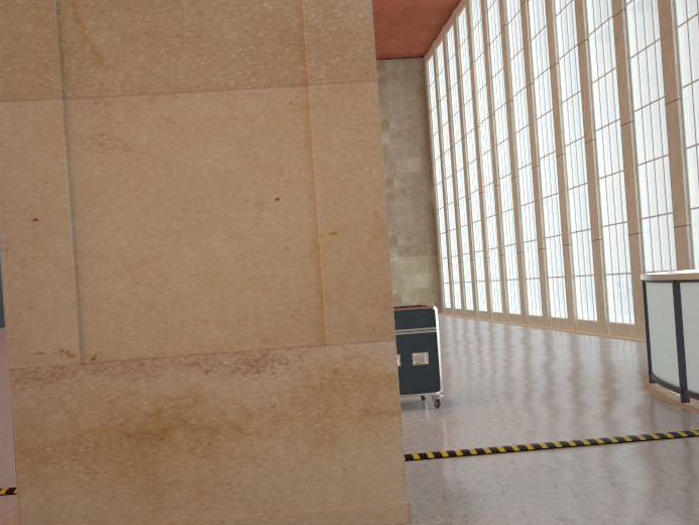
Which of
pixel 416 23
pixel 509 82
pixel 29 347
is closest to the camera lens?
pixel 29 347

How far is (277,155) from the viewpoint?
709cm

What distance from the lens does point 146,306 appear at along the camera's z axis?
6960 mm

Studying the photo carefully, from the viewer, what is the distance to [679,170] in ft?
82.5

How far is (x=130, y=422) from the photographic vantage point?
6891 mm

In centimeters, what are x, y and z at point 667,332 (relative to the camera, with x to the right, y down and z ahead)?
(450, 100, 1271)

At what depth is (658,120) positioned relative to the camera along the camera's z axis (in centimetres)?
2663

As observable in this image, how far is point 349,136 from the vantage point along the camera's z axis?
7115 millimetres

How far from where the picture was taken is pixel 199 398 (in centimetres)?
694

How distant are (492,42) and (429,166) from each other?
18.0m

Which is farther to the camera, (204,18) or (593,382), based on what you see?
(593,382)

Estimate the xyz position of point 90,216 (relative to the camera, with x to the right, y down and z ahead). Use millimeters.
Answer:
(-2026, -358, 6948)

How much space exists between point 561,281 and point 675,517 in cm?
3027

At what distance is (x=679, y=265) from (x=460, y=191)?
94.4 feet

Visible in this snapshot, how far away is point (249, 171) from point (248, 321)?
1.19m

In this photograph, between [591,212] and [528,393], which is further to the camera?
[591,212]

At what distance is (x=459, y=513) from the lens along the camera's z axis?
724cm

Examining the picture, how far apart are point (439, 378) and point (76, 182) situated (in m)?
7.63

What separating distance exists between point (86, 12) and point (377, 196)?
2.70 meters

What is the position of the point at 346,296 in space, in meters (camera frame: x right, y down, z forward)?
(-0.02, 0.27, 7.07)

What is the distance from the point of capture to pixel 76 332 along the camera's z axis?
6.88 meters

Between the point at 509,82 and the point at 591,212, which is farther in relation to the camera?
the point at 509,82

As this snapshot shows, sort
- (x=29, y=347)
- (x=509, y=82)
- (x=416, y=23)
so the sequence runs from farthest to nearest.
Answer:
(x=416, y=23)
(x=509, y=82)
(x=29, y=347)
